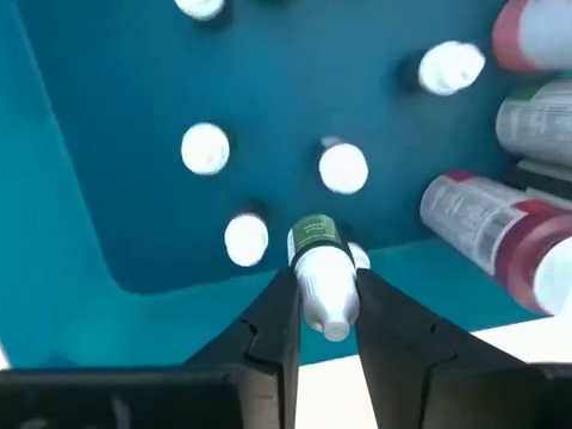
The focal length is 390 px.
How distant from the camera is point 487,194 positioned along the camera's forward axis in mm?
152

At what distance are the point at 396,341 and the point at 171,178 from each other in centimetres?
14.6

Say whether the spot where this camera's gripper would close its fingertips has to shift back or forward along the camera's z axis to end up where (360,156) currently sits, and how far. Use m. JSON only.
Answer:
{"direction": "forward", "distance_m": 0.044}

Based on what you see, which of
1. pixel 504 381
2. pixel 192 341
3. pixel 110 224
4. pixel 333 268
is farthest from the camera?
pixel 110 224

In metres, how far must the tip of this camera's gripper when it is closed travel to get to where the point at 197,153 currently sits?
0.07

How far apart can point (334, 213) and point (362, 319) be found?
109 mm

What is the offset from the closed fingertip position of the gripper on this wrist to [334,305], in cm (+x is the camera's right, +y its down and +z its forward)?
(0.0, 0.2, -1.9)

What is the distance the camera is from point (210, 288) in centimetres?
20.4

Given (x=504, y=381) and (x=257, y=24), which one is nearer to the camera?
(x=504, y=381)

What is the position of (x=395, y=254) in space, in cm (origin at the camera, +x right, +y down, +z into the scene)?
(5.6, 2.1, 19.9)

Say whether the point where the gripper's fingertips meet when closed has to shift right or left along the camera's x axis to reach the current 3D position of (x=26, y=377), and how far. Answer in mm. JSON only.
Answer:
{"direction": "left", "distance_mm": 35}

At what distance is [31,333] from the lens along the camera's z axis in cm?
14.1

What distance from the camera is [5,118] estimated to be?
0.15 m

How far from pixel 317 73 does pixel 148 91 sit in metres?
0.08

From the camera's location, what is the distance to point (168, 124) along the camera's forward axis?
180 mm

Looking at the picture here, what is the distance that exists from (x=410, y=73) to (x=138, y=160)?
0.439 feet

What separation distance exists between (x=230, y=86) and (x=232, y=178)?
1.67 inches

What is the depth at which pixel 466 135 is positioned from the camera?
0.611 ft

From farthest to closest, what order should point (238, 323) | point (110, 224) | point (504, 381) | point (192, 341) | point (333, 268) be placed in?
point (110, 224) → point (192, 341) → point (333, 268) → point (238, 323) → point (504, 381)

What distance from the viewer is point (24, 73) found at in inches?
6.37

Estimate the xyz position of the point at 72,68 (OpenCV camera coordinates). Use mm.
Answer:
(-94, -64, 170)

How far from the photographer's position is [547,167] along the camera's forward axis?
0.17 m

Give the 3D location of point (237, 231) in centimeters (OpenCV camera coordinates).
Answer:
(-2.0, 0.7, 15.9)

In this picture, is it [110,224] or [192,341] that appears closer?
[192,341]

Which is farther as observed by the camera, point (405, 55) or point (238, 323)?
point (405, 55)

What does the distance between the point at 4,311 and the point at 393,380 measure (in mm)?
131

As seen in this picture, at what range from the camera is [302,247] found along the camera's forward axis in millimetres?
114
